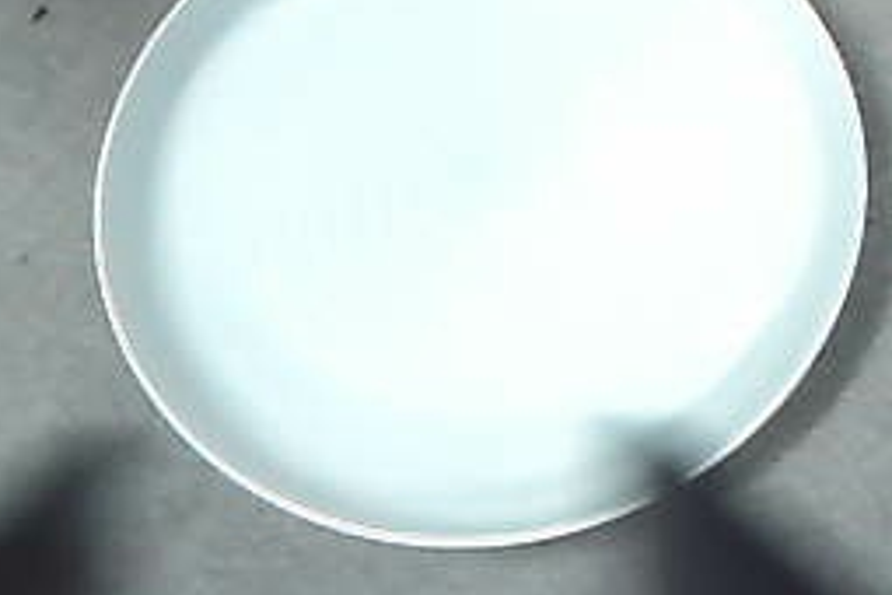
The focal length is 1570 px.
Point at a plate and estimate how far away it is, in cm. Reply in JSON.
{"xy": [480, 190], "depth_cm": 39.2}
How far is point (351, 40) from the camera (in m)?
0.420
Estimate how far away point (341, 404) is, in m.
0.369
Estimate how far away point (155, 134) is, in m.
0.409
